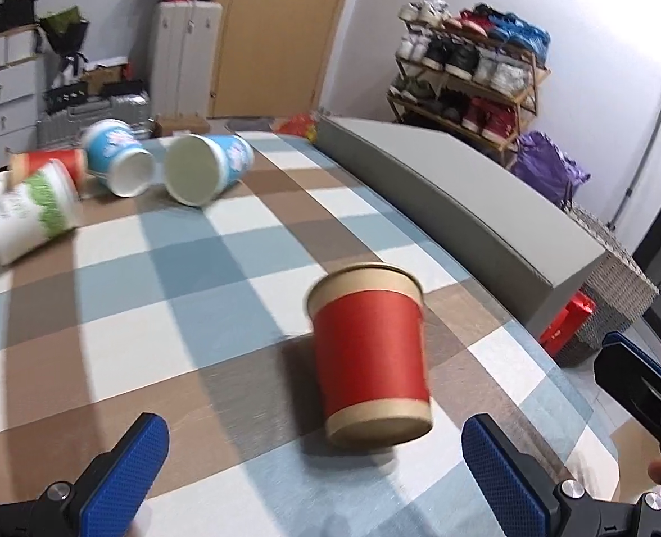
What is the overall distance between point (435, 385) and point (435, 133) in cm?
58.0

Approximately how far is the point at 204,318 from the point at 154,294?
0.138 ft

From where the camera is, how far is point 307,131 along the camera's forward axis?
174.0cm

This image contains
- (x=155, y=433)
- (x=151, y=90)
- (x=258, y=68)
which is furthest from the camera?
(x=258, y=68)

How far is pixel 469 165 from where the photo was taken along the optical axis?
51.0 cm

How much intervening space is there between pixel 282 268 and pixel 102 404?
164 millimetres

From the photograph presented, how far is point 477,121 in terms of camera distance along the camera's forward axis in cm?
116.9

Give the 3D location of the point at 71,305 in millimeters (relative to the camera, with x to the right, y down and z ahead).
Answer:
(-174, 19, 186)

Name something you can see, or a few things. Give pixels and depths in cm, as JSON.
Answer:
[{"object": "grey box", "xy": [456, 205], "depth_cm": 35.0}, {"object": "red cup", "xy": [371, 362], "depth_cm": 15.0}, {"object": "checked table", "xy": [180, 295], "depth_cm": 21.9}]

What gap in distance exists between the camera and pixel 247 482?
0.447 ft

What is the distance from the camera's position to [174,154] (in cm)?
29.0

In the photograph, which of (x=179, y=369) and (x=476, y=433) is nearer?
(x=476, y=433)

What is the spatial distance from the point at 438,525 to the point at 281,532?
0.269ft

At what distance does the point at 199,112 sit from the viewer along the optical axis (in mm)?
1398

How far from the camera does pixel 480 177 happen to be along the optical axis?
1.543 ft

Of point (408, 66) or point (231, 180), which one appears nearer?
point (231, 180)

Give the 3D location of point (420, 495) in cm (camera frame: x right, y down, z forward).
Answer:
(4.9, 11.7, 14.9)

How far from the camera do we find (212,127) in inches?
70.93
